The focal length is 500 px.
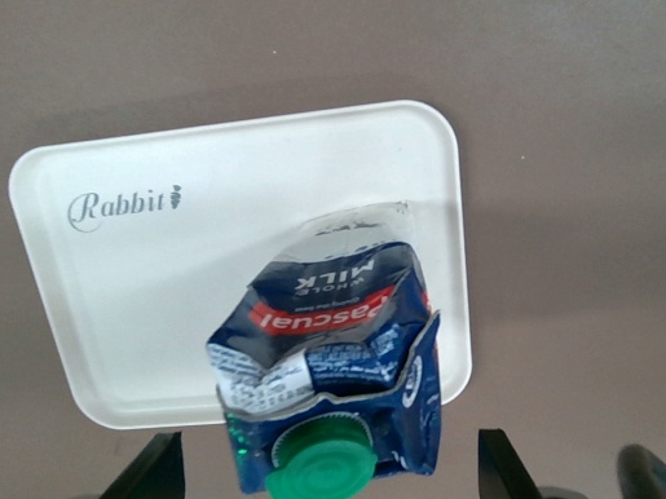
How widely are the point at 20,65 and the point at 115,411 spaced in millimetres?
259

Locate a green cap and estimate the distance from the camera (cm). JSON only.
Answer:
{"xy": [323, 467], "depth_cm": 15.1}

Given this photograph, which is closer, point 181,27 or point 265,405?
point 265,405

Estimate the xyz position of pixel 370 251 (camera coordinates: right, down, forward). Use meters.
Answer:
(0.018, 0.001, 0.230)

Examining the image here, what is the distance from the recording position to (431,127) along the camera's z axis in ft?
1.031

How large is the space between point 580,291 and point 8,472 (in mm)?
487

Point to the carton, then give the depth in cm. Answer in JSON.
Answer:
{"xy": [336, 334], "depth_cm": 16.6}

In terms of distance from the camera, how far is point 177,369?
38.6 centimetres

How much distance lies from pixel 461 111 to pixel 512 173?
0.053 meters

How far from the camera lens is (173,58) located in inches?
12.92

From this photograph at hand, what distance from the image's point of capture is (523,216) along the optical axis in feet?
1.084

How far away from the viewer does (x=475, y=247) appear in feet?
1.115

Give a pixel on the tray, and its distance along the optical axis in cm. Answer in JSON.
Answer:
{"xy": [141, 269], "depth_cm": 36.5}

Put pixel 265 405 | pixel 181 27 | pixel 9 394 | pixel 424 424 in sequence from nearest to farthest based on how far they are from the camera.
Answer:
pixel 265 405, pixel 424 424, pixel 181 27, pixel 9 394

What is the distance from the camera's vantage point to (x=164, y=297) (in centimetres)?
36.9

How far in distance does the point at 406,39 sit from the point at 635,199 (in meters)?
0.183

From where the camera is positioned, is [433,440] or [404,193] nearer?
[433,440]

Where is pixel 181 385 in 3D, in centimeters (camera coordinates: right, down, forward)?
(-11.6, 10.5, 39.0)

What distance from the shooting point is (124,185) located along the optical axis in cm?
34.9

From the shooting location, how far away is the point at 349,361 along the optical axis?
0.145 meters
